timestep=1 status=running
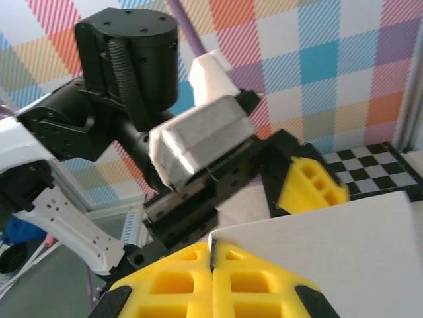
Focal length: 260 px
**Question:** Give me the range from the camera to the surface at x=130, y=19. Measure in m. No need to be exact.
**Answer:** 0.18 m

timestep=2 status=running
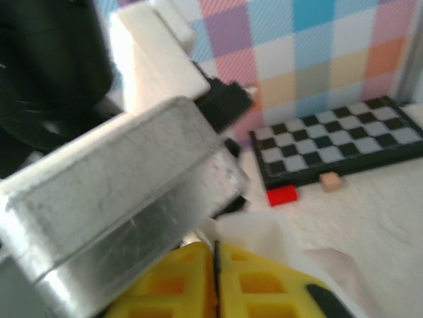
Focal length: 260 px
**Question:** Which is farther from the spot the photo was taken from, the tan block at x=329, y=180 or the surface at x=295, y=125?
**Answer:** the surface at x=295, y=125

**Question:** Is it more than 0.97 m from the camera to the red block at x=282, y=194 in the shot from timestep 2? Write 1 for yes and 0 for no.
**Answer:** 0

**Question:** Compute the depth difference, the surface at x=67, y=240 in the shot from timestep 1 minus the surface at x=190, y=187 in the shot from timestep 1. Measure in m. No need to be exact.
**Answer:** 0.27 m

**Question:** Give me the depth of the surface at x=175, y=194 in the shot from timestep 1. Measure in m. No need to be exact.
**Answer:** 0.17 m

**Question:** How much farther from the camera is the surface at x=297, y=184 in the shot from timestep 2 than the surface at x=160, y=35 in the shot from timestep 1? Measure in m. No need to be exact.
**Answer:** 0.41 m

